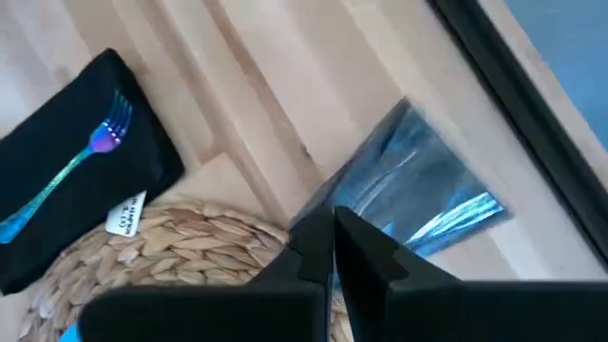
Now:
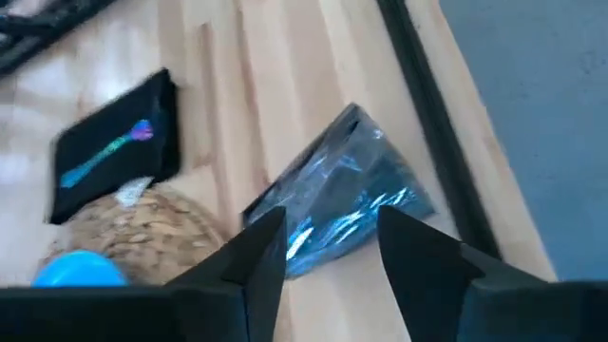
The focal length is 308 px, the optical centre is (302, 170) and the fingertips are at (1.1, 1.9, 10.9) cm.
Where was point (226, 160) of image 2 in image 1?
[245, 142]
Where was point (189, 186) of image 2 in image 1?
[206, 187]
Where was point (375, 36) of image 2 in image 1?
out of view
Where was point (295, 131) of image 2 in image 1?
[324, 93]
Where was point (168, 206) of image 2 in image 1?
[190, 217]
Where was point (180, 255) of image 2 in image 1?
[235, 263]
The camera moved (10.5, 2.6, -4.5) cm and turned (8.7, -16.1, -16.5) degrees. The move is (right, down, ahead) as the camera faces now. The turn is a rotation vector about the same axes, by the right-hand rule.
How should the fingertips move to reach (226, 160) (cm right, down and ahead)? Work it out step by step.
Same point in image 1: (245, 142)
Lens distortion: small
Without the rotation = (245, 142) rotated by (-8.7, 16.1, 16.5) degrees = (335, 186)
Parallax in x = 335 - 226 = 109 px
Pixels from centre = 335 - 302 = 33 px
Depth = (focal length × move right - pixels from centre × move ahead) / parallax = (308 × 10.5 - 33 × (-4.5)) / 109 = (3234 - (-148.5)) / 109 = 3382.5 / 109 = 31.0 cm
Right of the camera = (x - centre x) × depth / focal length = (226 - 302) × 31.0 / 308 = -7.6 cm
Down from the camera = (y - centre y) × depth / focal length = (160 - 170) × 31.0 / 308 = -1.0 cm
Offset = (right, down, depth) - fingertips = (-7.6, -1.0, 31.0) - (1.1, 1.9, 10.9) = (-8.7, -2.9, 20.1) cm
If I closed now, would that point be between the fingertips? no
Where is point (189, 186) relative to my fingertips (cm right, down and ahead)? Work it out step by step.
Same point in image 1: (206, 187)
Lens distortion: small
Without the rotation = (206, 187) rotated by (-8.7, 16.1, 16.5) degrees = (286, 217)
Parallax in x = 286 - 189 = 97 px
Pixels from centre = 286 - 302 = -16 px
Depth = (focal length × move right - pixels from centre × move ahead) / parallax = (308 × 10.5 - (-16) × (-4.5)) / 97 = (3234 - 72) / 97 = 3162 / 97 = 32.6 cm
Right of the camera = (x - centre x) × depth / focal length = (189 - 302) × 32.6 / 308 = -12.0 cm
Down from the camera = (y - centre y) × depth / focal length = (186 - 170) × 32.6 / 308 = 1.7 cm
Offset = (right, down, depth) - fingertips = (-12.0, 1.7, 32.6) - (1.1, 1.9, 10.9) = (-13.1, -0.2, 21.7) cm
If I closed now, would that point be between the fingertips? no
